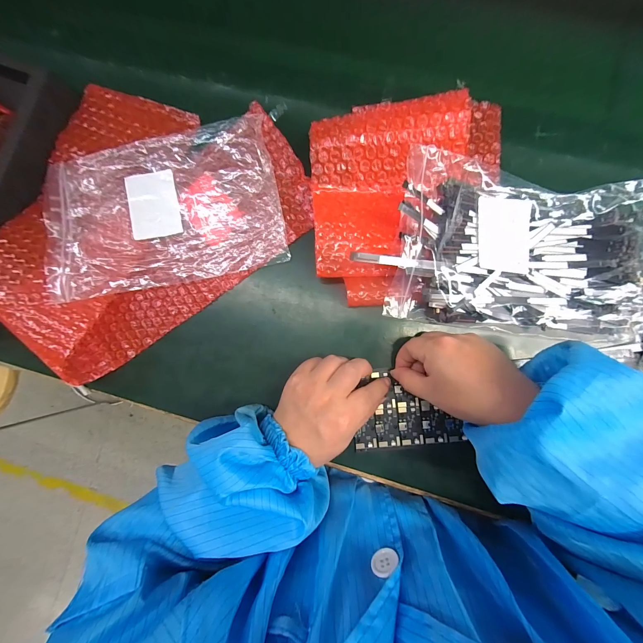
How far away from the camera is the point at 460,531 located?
0.216 m

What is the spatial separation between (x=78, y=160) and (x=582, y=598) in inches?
21.19

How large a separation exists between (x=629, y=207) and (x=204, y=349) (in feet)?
1.407

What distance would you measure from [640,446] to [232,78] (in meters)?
0.460

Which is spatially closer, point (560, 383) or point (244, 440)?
point (560, 383)

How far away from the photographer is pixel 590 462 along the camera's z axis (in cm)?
15.4

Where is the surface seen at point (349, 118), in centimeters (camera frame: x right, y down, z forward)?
(2.6, -18.8, 26.0)

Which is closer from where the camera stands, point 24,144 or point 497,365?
point 497,365

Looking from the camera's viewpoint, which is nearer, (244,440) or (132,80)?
(244,440)

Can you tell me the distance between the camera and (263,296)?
0.961ft

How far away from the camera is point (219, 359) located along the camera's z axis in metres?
0.288

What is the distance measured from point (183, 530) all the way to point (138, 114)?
407 millimetres

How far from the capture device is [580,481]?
0.154 meters

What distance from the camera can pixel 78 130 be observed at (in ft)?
1.011

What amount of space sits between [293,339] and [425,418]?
153 mm

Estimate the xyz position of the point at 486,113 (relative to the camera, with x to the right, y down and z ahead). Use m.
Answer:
(0.162, -0.205, 0.275)

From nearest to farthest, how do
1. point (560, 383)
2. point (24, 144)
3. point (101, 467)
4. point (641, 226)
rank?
point (560, 383)
point (641, 226)
point (24, 144)
point (101, 467)

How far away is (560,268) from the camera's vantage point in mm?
263

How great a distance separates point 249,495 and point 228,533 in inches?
1.06

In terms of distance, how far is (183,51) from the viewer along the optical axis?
0.311 meters

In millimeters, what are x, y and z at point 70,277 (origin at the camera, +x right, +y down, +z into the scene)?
(-247, -44, 275)

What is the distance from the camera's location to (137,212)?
0.295m

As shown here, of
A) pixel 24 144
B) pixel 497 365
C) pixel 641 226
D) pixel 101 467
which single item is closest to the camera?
pixel 497 365
